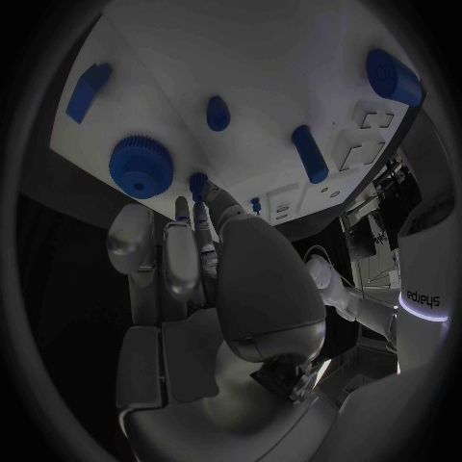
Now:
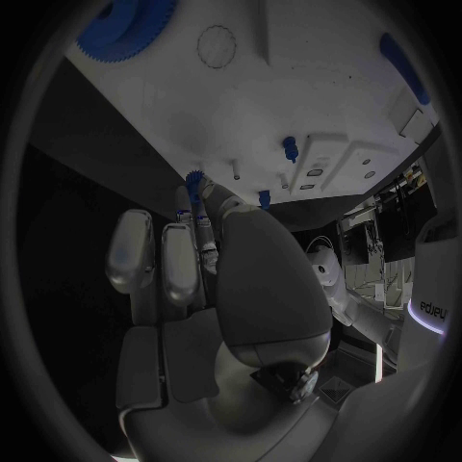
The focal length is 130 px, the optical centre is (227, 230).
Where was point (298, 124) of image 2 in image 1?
[257, 191]
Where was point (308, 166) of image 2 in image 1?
[274, 207]
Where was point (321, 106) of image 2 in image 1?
[269, 178]
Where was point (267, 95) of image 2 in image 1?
[231, 187]
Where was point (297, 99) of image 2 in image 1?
[250, 182]
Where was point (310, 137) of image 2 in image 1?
[268, 194]
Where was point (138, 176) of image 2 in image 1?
[160, 231]
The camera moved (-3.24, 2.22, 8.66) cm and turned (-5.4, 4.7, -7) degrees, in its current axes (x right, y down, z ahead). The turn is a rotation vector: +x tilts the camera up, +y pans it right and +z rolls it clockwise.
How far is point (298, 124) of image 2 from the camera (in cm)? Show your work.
In image 1: (257, 191)
Lens distortion: too large to triangulate
Depth ≈ 9.7 cm
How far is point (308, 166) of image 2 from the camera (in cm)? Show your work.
In image 1: (274, 207)
Lens distortion: too large to triangulate
Depth ≈ 13.9 cm
